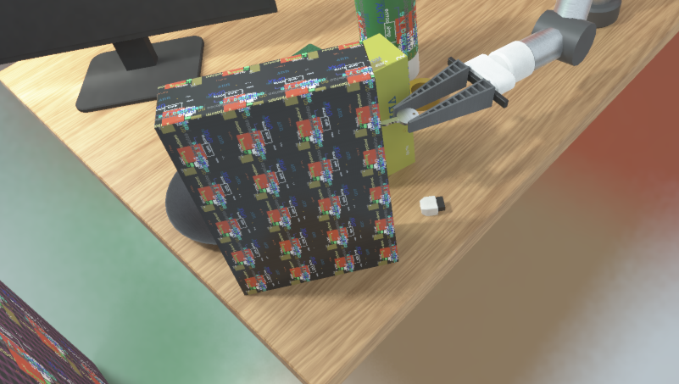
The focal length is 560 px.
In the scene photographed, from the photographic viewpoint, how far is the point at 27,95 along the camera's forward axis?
3.350 ft

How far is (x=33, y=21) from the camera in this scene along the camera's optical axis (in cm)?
90.8

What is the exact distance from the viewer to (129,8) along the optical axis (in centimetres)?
90.5

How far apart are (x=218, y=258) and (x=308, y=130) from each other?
0.942ft

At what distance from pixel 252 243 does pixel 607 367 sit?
3.983 ft

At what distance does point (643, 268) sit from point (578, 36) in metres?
1.160

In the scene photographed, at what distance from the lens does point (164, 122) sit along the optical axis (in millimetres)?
464

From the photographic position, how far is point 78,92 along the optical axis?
1.001 m

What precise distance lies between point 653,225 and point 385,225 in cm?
140.5

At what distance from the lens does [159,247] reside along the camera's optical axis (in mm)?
1927

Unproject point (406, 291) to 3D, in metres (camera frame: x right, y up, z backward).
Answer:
(0.076, -0.113, -0.638)

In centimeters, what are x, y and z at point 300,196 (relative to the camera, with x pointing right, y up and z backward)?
(-3.9, -0.4, -55.2)

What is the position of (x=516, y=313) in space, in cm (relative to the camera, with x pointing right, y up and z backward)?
(49.7, -34.0, -157.1)

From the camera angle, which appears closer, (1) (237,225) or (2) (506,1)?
(1) (237,225)

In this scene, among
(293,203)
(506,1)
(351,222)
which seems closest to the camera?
(293,203)

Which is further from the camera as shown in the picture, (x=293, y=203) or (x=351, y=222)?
(x=351, y=222)

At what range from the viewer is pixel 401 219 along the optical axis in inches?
27.75

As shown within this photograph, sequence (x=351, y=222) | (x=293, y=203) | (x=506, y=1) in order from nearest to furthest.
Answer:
1. (x=293, y=203)
2. (x=351, y=222)
3. (x=506, y=1)

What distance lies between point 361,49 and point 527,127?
0.378 metres

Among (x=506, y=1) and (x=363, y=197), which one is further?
(x=506, y=1)

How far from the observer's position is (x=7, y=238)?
6.777 feet

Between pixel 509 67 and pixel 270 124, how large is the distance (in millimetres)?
337

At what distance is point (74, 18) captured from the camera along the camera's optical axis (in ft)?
2.984
